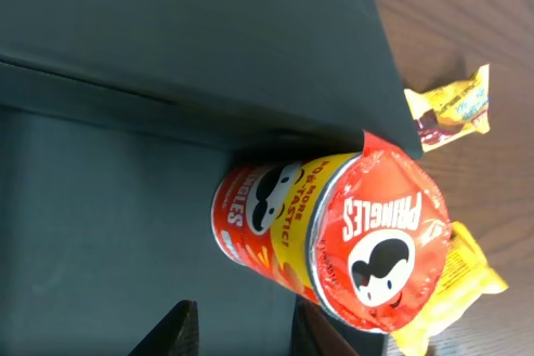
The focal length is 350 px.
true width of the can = 7 cm
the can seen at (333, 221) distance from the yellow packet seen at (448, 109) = 20 cm
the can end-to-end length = 10 cm
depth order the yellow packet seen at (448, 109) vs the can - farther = The yellow packet
